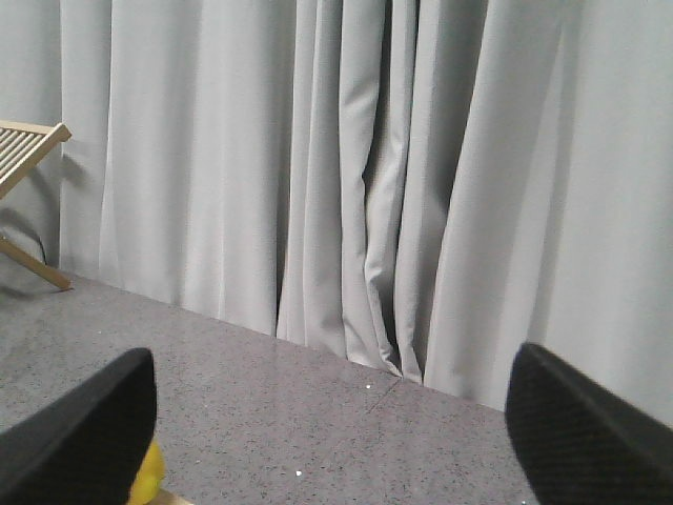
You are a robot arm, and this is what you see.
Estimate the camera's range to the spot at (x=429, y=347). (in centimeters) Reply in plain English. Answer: The camera is separated from the spot at (x=429, y=347) by 64.2 centimeters.
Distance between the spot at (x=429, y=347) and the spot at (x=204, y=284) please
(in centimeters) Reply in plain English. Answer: The spot at (x=429, y=347) and the spot at (x=204, y=284) are 37.8 centimeters apart.
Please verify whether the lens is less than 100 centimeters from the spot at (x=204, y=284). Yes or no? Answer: yes
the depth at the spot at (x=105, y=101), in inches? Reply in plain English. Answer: The spot at (x=105, y=101) has a depth from the camera of 33.2 inches.
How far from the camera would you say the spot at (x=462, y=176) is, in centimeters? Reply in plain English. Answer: The estimated depth of the spot at (x=462, y=176) from the camera is 58.3 centimeters.
